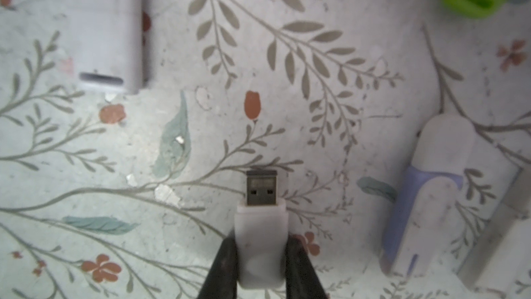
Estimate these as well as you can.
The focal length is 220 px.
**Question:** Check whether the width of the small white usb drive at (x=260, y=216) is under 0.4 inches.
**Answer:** no

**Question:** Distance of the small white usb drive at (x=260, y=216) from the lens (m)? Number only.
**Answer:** 0.087

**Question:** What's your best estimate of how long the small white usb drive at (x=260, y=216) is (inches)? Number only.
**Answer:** 1.9

